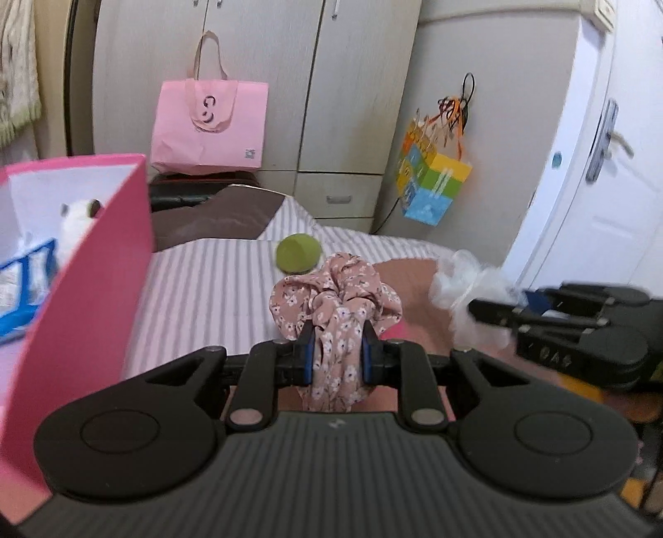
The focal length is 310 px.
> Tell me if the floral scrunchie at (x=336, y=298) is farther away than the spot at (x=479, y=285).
no
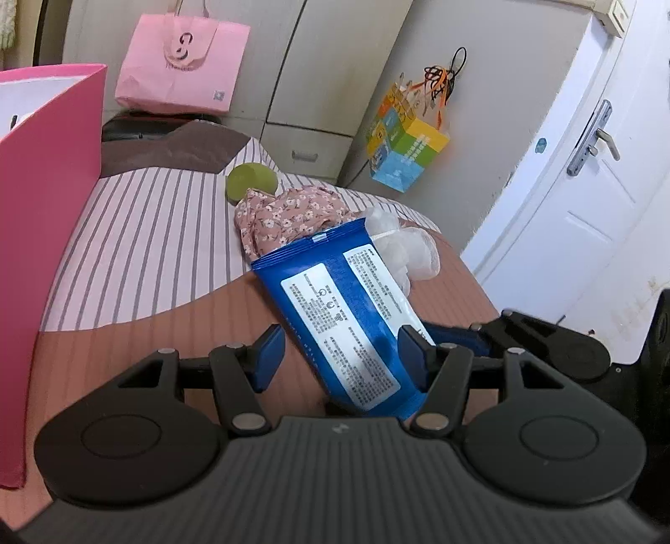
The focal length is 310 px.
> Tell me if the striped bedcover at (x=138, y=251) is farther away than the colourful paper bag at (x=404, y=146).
no
